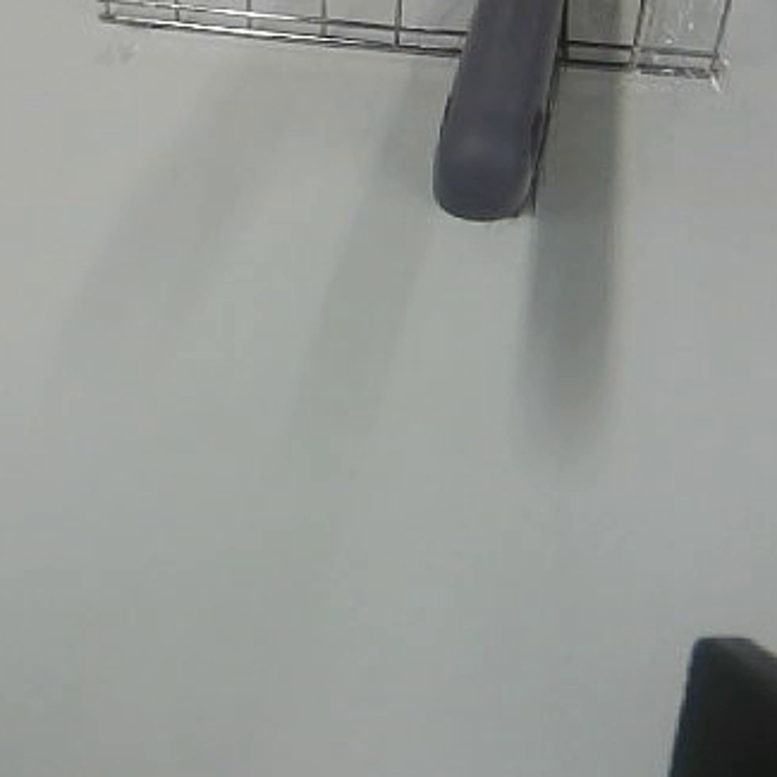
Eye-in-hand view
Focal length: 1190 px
- How would the gripper need to translate, in its own coordinates, for its tips to touch the dustpan handle? Use centimetres. Format: JSON Count right and up and forward as positive.
- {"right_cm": 6, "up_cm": 3, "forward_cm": 23}
